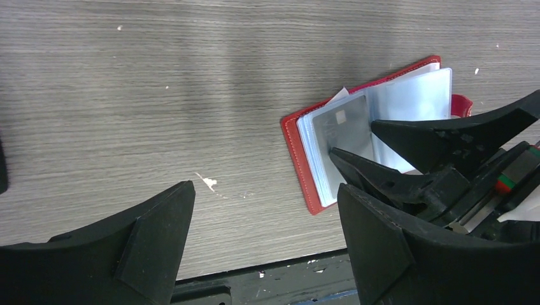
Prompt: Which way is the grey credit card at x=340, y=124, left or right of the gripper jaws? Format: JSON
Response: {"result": "right"}

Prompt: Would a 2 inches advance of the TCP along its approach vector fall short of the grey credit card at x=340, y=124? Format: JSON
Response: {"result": true}

